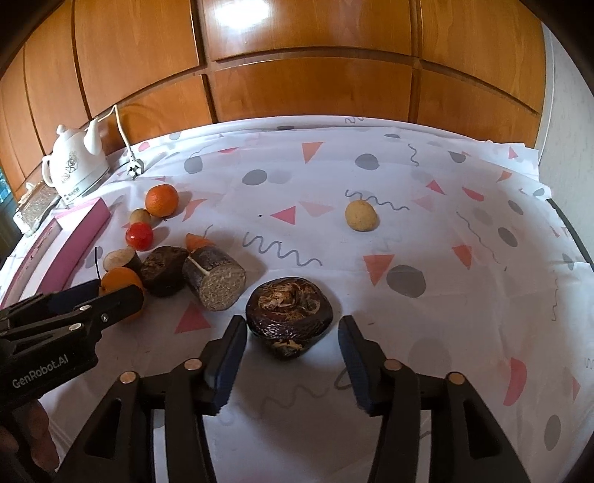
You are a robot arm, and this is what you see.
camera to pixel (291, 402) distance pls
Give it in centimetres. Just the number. 10.2
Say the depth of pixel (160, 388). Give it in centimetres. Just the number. 6.3
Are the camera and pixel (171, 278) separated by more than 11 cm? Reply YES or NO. YES
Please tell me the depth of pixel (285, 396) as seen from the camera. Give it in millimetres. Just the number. 104
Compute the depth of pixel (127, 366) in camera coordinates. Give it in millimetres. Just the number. 111
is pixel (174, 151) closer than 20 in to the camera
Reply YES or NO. YES
